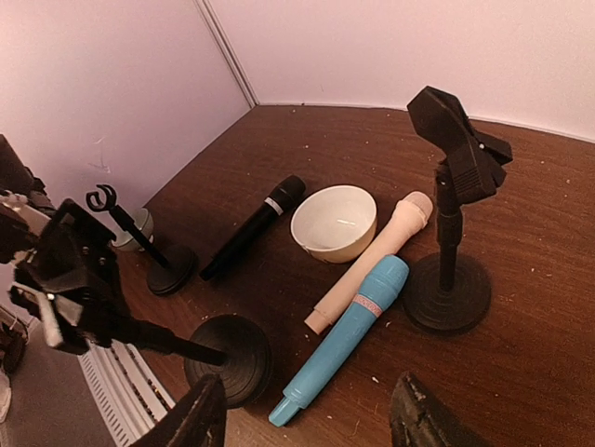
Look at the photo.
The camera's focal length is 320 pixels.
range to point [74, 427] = 14.3 inches
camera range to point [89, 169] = 27.6 inches
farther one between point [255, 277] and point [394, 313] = point [255, 277]
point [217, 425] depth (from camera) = 3.3 inches
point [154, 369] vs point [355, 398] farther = point [154, 369]
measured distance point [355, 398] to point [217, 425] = 10.5 inches
